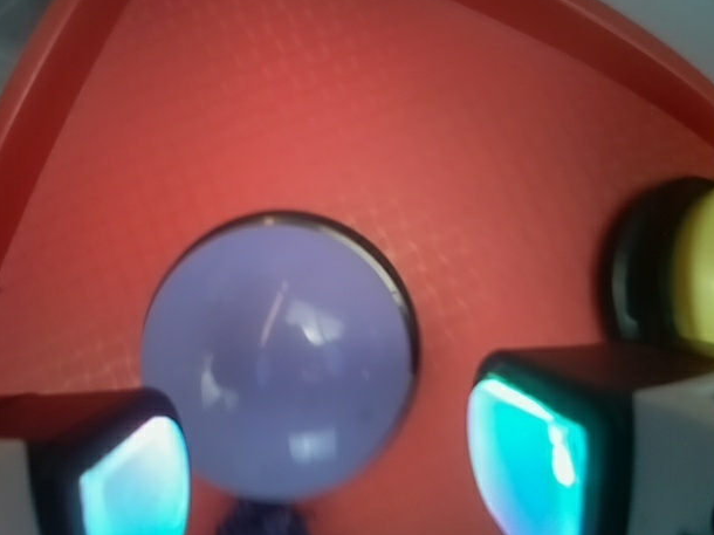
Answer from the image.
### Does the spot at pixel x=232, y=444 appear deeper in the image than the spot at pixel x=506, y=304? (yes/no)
no

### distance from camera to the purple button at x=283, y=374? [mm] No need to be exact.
93 millimetres

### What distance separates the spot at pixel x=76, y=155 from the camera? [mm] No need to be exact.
124 millimetres

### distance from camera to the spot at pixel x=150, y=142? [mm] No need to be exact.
127 millimetres

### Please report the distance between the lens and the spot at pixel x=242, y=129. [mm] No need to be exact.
130 millimetres

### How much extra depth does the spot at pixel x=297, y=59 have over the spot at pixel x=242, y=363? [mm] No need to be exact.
42 millimetres

